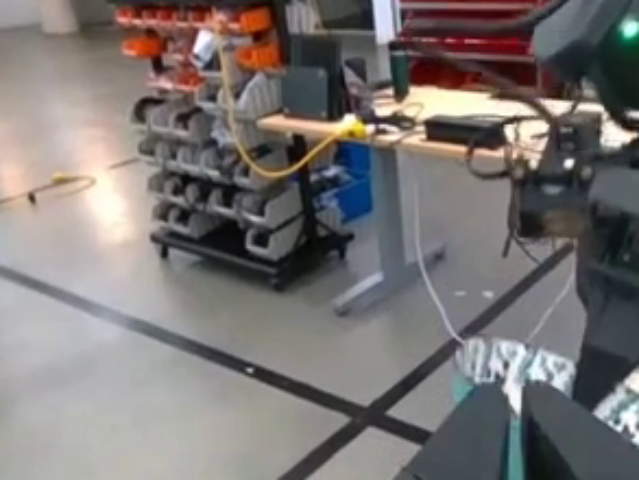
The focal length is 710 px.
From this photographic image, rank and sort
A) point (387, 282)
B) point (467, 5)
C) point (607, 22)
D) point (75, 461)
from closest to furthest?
point (607, 22), point (75, 461), point (387, 282), point (467, 5)

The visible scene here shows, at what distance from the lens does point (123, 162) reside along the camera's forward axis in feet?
17.602

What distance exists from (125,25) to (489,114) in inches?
67.04

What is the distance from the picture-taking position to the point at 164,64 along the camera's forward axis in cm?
330.4

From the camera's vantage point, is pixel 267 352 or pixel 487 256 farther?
pixel 487 256

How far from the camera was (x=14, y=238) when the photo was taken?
429.7 centimetres

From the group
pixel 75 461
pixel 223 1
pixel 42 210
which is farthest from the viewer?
pixel 42 210

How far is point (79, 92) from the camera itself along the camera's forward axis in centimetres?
699.0

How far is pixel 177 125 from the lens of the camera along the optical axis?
3279mm

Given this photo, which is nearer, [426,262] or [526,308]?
[526,308]

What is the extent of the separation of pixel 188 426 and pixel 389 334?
0.827 metres

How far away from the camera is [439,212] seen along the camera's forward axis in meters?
3.993

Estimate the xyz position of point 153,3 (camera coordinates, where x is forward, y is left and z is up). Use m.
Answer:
(3.082, 0.639, 0.943)

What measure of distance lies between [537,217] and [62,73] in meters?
7.646

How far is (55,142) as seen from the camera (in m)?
5.912

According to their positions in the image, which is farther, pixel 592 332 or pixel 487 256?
pixel 487 256

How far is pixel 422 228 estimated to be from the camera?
3.795m

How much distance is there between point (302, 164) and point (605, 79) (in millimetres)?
2590

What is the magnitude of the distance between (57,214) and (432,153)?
291.3 centimetres

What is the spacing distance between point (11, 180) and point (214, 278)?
236.8cm

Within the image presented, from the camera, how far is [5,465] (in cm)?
232.3

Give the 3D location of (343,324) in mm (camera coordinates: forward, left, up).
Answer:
(2882, -107, -342)

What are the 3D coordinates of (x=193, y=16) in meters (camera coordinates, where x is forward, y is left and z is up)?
(2.932, 0.465, 0.856)
